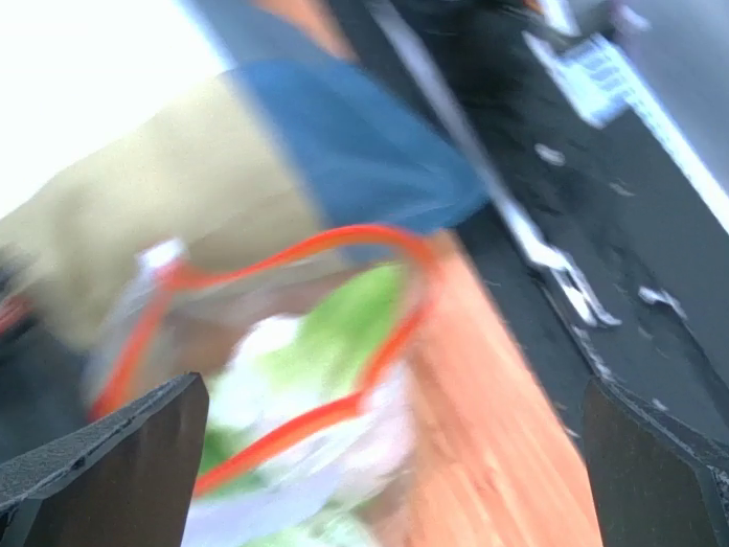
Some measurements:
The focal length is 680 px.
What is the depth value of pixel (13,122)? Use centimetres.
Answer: 42.4 centimetres
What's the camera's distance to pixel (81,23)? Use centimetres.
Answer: 43.8 centimetres
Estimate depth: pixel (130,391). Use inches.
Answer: 11.5 inches
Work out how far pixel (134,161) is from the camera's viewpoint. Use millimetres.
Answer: 418 millimetres
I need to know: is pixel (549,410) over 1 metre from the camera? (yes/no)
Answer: No
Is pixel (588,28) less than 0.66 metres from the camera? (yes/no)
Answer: Yes
